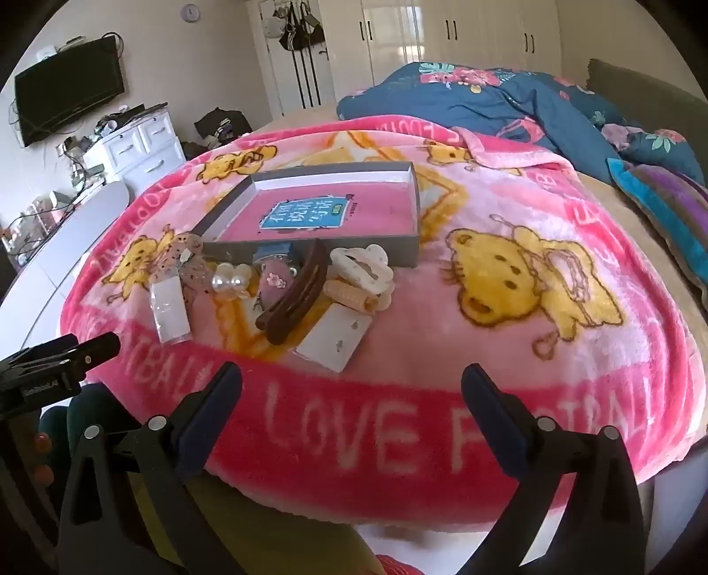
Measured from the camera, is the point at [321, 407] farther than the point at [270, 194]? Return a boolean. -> false
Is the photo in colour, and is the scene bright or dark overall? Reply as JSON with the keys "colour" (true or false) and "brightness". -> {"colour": true, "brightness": "bright"}
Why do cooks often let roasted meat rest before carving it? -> Resting helps the meat hold on to its juices, so less liquid runs out when it is cut.
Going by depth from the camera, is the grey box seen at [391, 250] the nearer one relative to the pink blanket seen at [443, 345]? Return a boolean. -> false
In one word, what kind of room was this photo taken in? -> Bedroom
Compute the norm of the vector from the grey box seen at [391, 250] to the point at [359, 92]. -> 1036 mm
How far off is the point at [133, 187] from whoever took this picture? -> 1031 mm
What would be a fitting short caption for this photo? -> Hair accessories beside an open box
